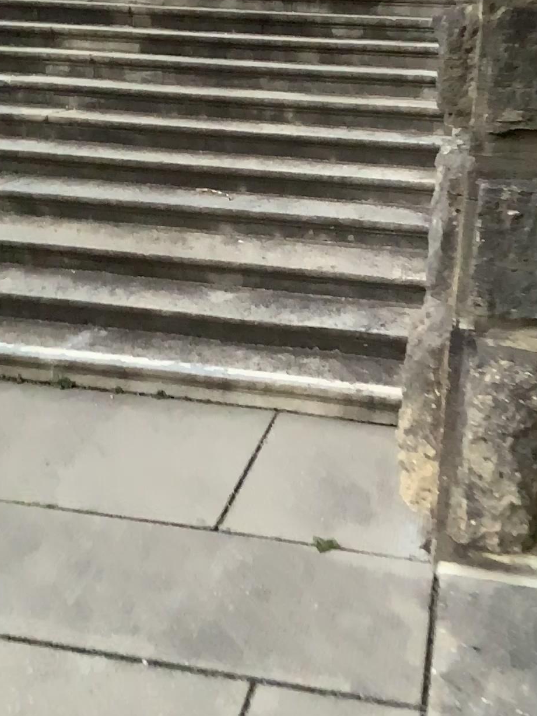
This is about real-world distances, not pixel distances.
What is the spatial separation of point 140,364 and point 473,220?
1865 mm

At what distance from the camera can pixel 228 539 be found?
9.24 feet

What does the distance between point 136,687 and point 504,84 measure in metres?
1.65

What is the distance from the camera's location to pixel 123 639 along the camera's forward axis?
2.36 metres

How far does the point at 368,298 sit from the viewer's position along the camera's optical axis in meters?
4.08

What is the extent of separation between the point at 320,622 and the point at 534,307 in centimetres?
98

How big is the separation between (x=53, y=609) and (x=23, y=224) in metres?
2.51

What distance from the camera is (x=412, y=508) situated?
118 inches

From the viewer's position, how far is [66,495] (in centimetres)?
303

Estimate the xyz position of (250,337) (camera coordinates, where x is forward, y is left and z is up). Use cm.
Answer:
(400, 8, 9)

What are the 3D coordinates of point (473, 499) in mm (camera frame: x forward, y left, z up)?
(2518, -553, -382)

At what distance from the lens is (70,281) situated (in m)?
4.29

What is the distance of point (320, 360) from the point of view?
3.83 meters

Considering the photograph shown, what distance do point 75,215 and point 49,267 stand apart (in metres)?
0.37

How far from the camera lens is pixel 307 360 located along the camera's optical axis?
383 centimetres

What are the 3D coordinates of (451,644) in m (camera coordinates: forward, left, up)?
(2.36, -0.46, -0.71)

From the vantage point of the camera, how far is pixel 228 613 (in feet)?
8.12
